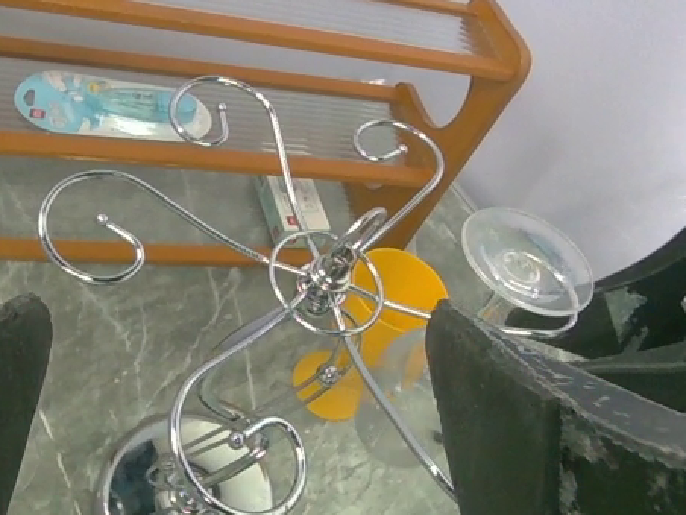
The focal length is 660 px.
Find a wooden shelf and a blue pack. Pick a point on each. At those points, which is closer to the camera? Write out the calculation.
Wooden shelf: at (191, 15), depth: about 46.0 cm
Blue pack: at (110, 105), depth: about 57.1 cm
Comparison: 46.0 < 57.1
Answer: wooden shelf
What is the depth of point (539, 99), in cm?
82.7
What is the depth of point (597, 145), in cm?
77.3
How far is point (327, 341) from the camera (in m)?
0.68
